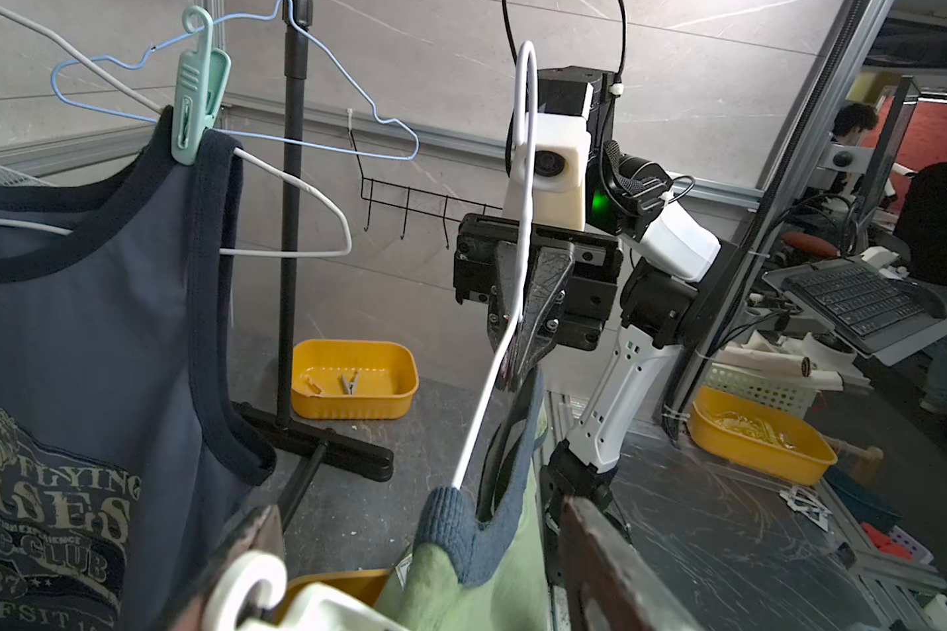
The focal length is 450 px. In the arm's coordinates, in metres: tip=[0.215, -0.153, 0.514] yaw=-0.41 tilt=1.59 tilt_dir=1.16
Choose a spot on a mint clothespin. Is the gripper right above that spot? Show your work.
Mint clothespin: at (202, 62)
Going straight down, the gripper lands at: (406, 621)
Error right in the image ≈ -0.114 m
Error up in the image ≈ 0.175 m
Image right, in the arm's axes = (cos(yaw), sin(yaw)) = (cos(-0.41), sin(-0.41)) = (0.917, -0.399)
Image up, in the arm's axes = (-sin(yaw), cos(yaw)) = (0.399, 0.917)
Move = error right × image right + error up × image up = -0.114 × (0.917, -0.399) + 0.175 × (0.399, 0.917) = (-0.035, 0.206) m
Goal = tip + move = (0.215, -0.153) + (-0.035, 0.206) = (0.180, 0.053) m
Distance to move = √((-0.035)² + 0.206²) = 0.209 m
Lined up (within 0.02 m)? 0.209 ≥ 0.02, so no
